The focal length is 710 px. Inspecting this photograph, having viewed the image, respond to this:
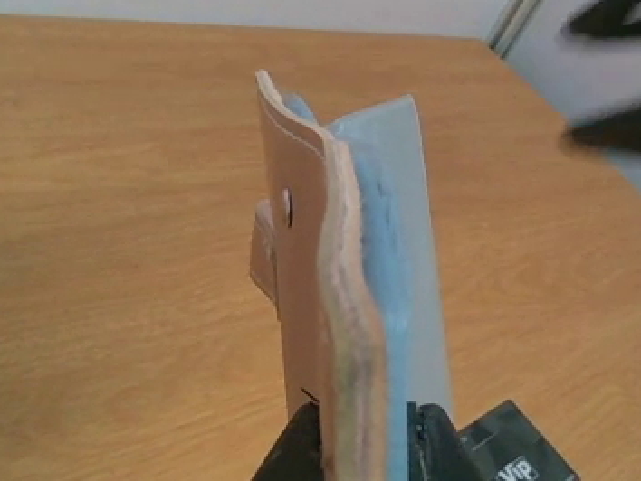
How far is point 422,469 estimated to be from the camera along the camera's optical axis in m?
0.075

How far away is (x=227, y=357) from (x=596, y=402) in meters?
0.273

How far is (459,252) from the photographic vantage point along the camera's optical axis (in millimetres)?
572

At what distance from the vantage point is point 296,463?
77 mm

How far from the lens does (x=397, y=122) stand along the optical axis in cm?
15.7

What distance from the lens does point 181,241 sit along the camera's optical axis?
468mm

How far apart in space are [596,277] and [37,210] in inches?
18.09

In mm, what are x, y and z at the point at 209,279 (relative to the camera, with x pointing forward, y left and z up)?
(454, 69, -24)

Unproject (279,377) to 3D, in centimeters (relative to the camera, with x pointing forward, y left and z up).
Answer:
(42.2, 2.3, -7.9)

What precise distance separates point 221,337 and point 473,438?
16.8cm

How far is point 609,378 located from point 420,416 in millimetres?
496

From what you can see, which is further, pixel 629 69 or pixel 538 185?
pixel 629 69

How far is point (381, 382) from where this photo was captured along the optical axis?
0.243 feet

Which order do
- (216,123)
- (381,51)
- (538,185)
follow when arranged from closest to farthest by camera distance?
1. (216,123)
2. (538,185)
3. (381,51)

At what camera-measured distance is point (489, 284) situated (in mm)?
556

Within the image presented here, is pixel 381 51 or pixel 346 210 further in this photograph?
pixel 381 51

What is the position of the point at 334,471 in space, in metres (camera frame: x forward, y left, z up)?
(0.073, -0.002, -0.023)

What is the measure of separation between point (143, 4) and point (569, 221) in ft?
1.456

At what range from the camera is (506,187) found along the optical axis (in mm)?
674

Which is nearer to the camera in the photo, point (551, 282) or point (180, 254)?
point (180, 254)

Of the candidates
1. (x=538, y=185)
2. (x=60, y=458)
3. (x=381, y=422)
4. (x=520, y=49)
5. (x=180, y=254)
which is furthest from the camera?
(x=520, y=49)

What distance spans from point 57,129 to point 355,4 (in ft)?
1.280

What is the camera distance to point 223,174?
0.531 meters
